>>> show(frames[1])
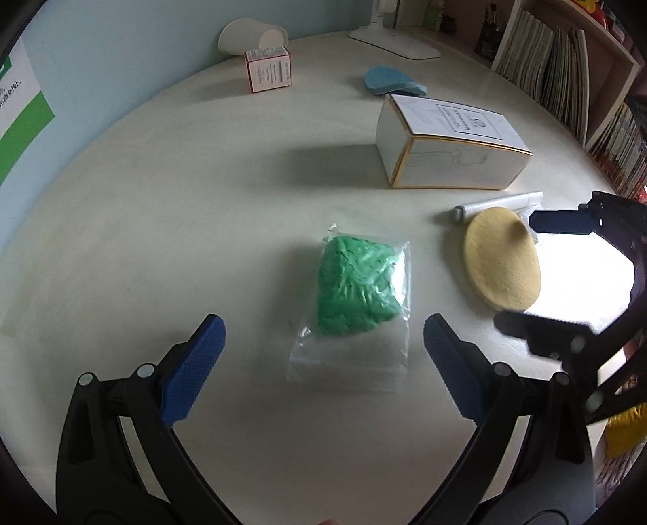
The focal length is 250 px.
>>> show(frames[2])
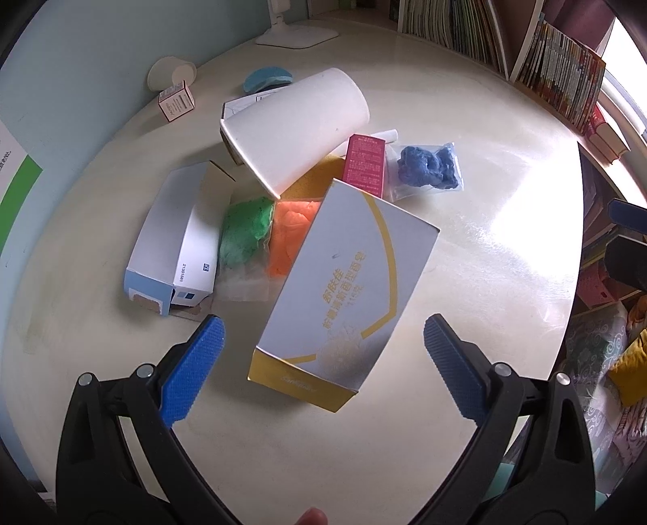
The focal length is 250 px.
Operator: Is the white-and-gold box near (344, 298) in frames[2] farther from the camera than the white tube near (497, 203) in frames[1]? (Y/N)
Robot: N
